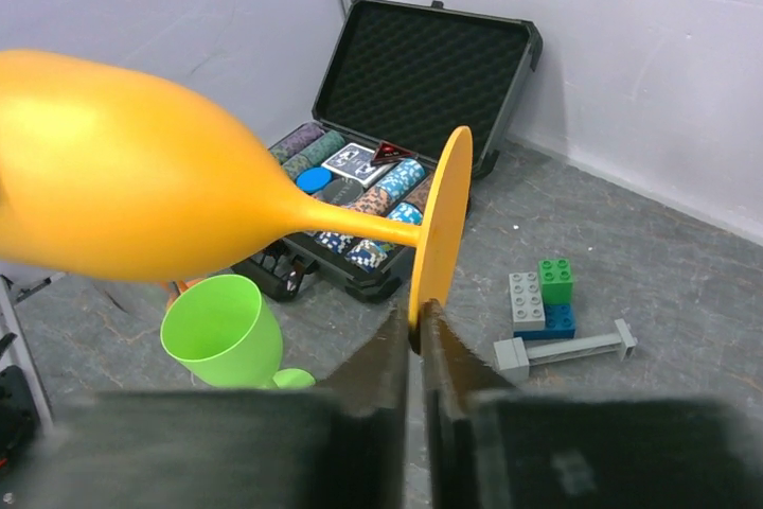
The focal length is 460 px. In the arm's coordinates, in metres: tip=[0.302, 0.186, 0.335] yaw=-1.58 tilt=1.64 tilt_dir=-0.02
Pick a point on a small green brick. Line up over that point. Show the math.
Small green brick: at (555, 270)
Where the gripper would land: (415, 307)
Gap right in the picture ≈ 0.112 m
Gap up in the picture ≈ 0.228 m
Picture right, in the arm's axes = (cos(yaw), sin(yaw)) = (cos(-1.58), sin(-1.58)) = (-0.009, -1.000)
Picture up, in the arm's axes = (-sin(yaw), cos(yaw)) = (1.000, -0.009)
Move = gap right × picture right + gap up × picture up = 0.112 × (-0.009, -1.000) + 0.228 × (1.000, -0.009) = (0.227, -0.114) m
Goal = tip + move = (0.302, 0.186) + (0.227, -0.114) = (0.529, 0.072) m
Distance to move = √(0.227² + (-0.114)²) = 0.254 m
Lined up before the move (within 0.02 m)? 0.254 ≥ 0.02, so no
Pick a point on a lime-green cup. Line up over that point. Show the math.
Lime-green cup: at (222, 334)
Where the gripper would land: (415, 307)
Gap right in the picture ≈ -0.210 m
Gap up in the picture ≈ 0.146 m (as if seen from straight overhead; perspective puts the point's pixel below the landing spot)
Picture right, in the arm's axes = (cos(yaw), sin(yaw)) = (cos(-1.58), sin(-1.58)) = (-0.009, -1.000)
Picture up, in the arm's axes = (-sin(yaw), cos(yaw)) = (1.000, -0.009)
Move = gap right × picture right + gap up × picture up = -0.210 × (-0.009, -1.000) + 0.146 × (1.000, -0.009) = (0.148, 0.209) m
Goal = tip + move = (0.302, 0.186) + (0.148, 0.209) = (0.450, 0.395) m
Distance to move = √(0.148² + 0.209²) = 0.256 m
Lined up before the move (within 0.02 m)? 0.256 ≥ 0.02, so no
